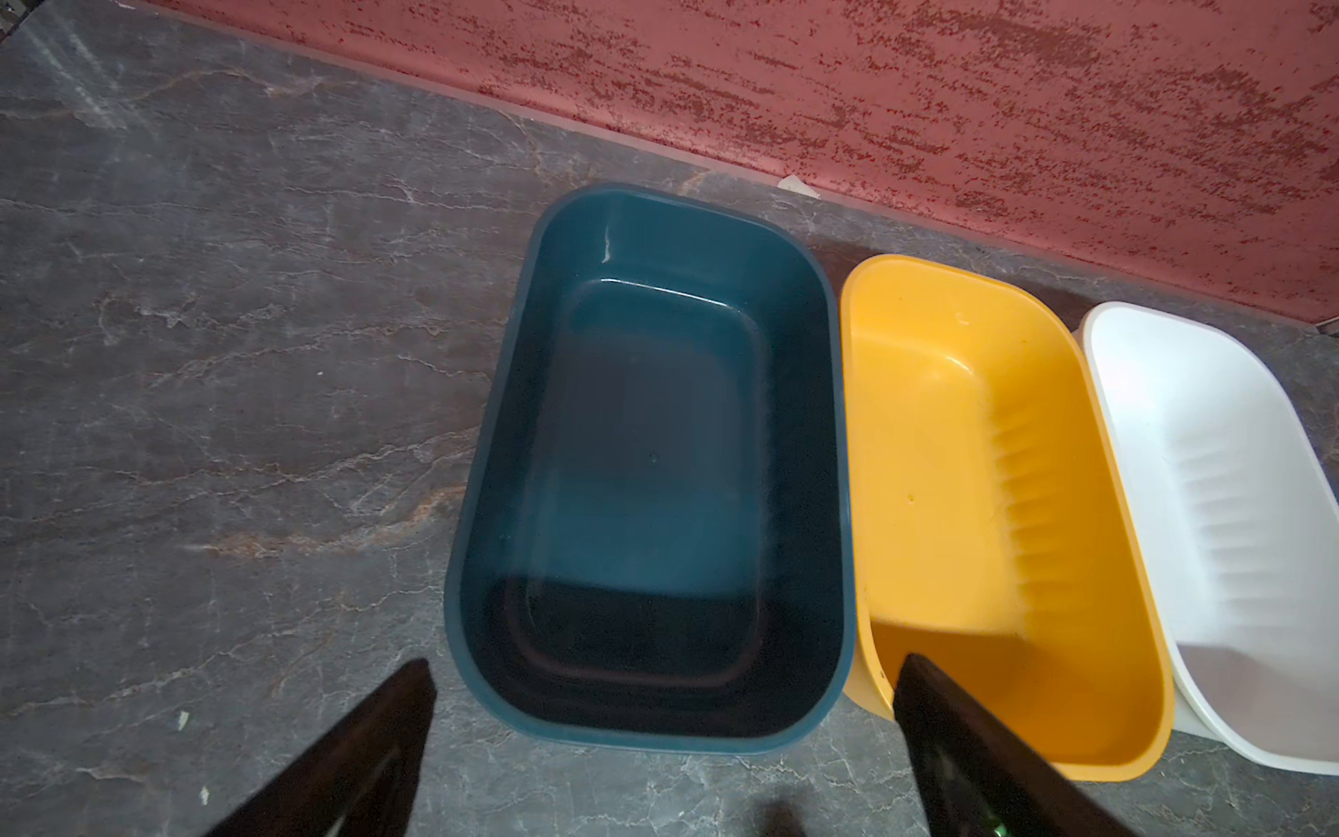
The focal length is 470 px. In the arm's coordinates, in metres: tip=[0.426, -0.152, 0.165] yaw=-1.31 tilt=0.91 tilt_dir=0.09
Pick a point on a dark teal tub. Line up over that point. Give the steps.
Dark teal tub: pixel (653, 464)
Going straight down, the gripper lands at: (594, 663)
Error right in the picture ≈ 0.028 m
Error up in the picture ≈ 0.095 m
Picture right, in the arm's axes = (cos(yaw), sin(yaw)) = (cos(-1.31), sin(-1.31)) = (0.258, -0.966)
Picture up, in the arm's axes = (-sin(yaw), cos(yaw)) = (0.966, 0.258)
Move = error right · picture right + error up · picture up = 0.028 · (0.258, -0.966) + 0.095 · (0.966, 0.258) = (0.099, -0.003) m
Goal = tip + move = (0.426, -0.152) + (0.099, -0.003) = (0.525, -0.155) m
Length of the move = √(0.099² + (-0.003)²) = 0.099 m
Lined up before the move (within 0.02 m)? 0.099 ≥ 0.02, so no
